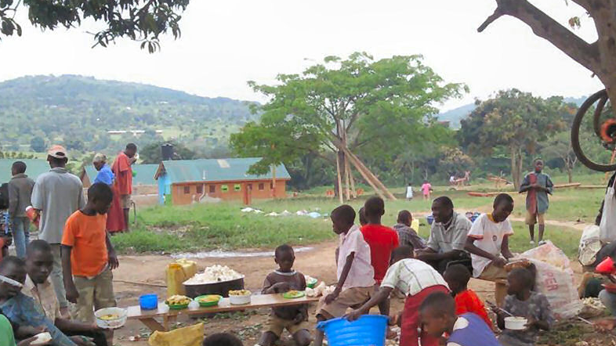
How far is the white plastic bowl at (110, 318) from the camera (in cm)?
594.1
